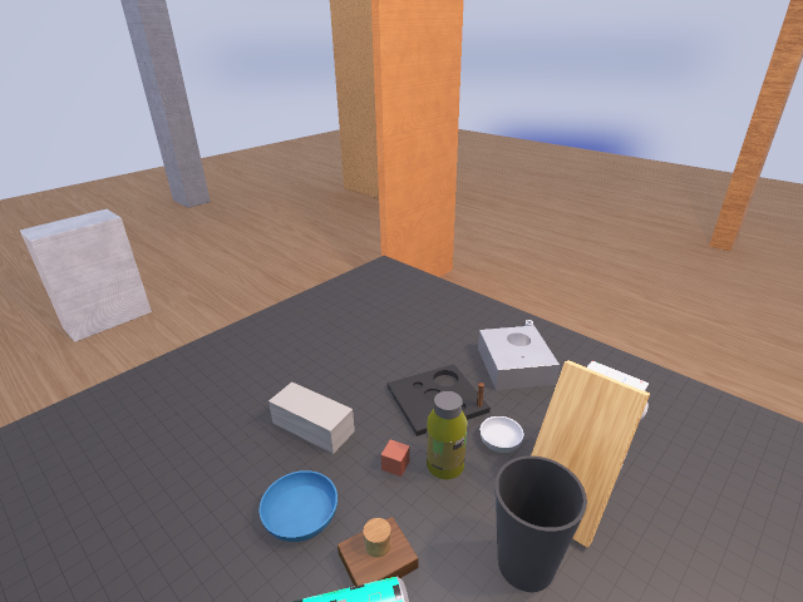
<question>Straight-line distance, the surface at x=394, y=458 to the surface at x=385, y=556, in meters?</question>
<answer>0.110</answer>
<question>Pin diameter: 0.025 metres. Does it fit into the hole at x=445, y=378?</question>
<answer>yes</answer>
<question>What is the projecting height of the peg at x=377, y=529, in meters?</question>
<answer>0.023</answer>
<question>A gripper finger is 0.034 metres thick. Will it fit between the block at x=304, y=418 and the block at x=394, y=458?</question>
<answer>yes</answer>
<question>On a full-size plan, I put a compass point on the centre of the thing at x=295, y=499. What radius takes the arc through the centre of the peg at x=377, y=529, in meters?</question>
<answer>0.097</answer>
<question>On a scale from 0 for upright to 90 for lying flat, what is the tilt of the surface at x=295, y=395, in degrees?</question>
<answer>90</answer>
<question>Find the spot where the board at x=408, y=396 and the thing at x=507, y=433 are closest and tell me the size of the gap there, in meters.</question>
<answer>0.020</answer>
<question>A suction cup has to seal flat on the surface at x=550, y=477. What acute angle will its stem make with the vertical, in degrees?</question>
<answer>84</answer>
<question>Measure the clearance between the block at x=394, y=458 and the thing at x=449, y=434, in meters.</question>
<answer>0.020</answer>
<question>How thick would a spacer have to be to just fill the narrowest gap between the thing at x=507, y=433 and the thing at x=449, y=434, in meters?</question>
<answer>0.033</answer>
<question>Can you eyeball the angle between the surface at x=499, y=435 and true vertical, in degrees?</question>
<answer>90</answer>
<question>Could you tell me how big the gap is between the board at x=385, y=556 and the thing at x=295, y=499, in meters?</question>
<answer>0.024</answer>
